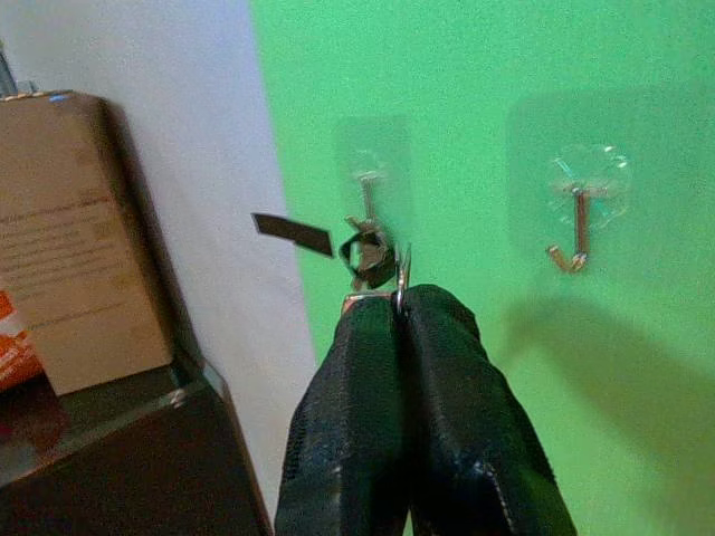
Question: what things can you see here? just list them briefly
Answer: two wall hooks, a dark strap-like item, a cardboard box, black gripper fingers

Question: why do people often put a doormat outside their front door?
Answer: so people can wipe dirt off their shoes before coming in.

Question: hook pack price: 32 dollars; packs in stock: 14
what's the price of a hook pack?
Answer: 32 dollars

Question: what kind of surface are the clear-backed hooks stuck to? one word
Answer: wall

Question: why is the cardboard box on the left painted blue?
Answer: it isn't blue, it's brown

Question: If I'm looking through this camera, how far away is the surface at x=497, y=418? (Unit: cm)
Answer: The camera is 6.2 centimeters from the surface at x=497, y=418.

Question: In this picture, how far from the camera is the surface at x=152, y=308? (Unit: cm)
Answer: The camera is 64.2 centimeters from the surface at x=152, y=308.

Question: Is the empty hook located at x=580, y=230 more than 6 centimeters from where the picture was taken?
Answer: yes

